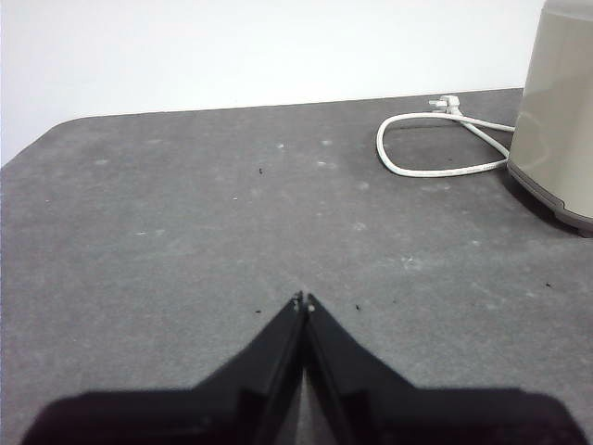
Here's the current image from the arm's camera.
Q1. How far is pixel x=370, y=313 from where the picture was taken?
[a] 119.0 centimeters
[b] 30.0 centimeters
[c] 59.7 centimeters
[d] 237.3 centimeters
A1. b

Q2. What's the camera's distance to pixel x=198, y=195?
[a] 22.8 centimeters
[b] 46.1 centimeters
A2. b

Q3. Between pixel x=211, y=133 and pixel x=557, y=254, which is further from where the shot was taken?
[a] pixel x=211, y=133
[b] pixel x=557, y=254
A3. a

Q4. Tell which is farther away: pixel x=553, y=367 or pixel x=75, y=117.
[a] pixel x=553, y=367
[b] pixel x=75, y=117
A4. b

Q5. What's the camera depth reading for pixel x=18, y=258?
[a] 85.2 centimeters
[b] 37.5 centimeters
[c] 128.4 centimeters
[d] 56.5 centimeters
A5. b

